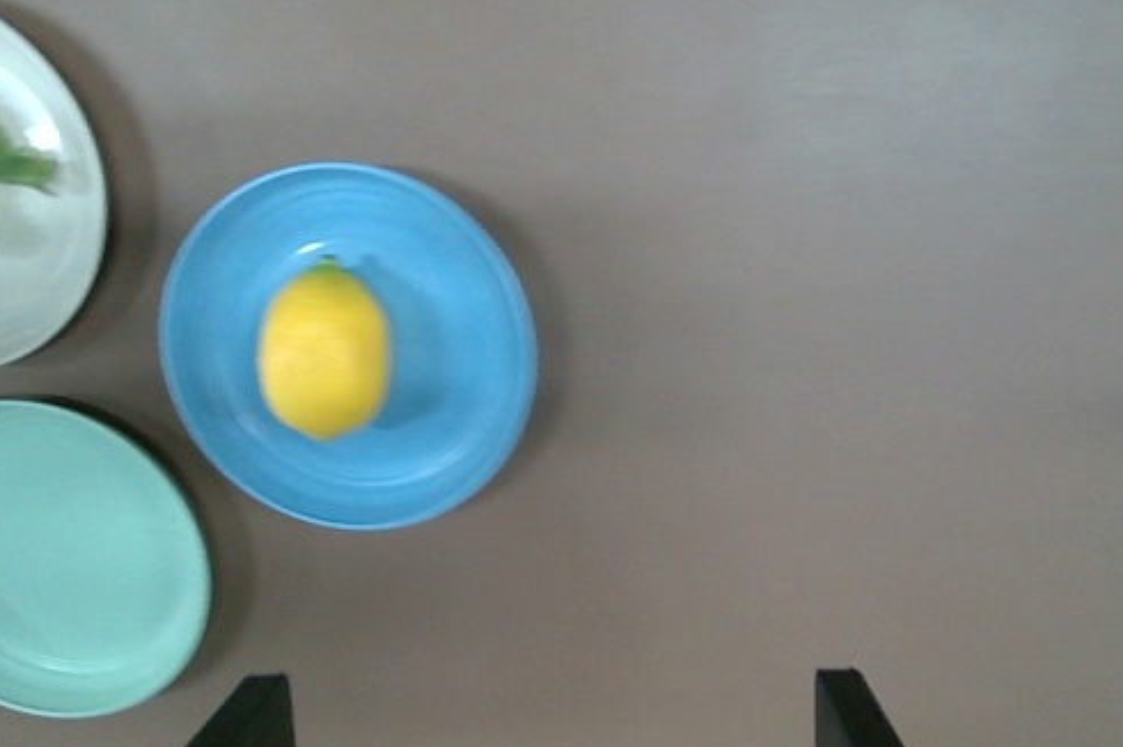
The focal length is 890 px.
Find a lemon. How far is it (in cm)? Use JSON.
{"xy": [324, 351], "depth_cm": 43.1}
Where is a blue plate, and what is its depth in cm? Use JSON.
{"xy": [461, 404], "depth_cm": 48.6}
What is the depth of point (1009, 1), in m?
0.430
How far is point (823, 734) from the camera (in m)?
0.143
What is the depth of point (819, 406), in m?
0.484
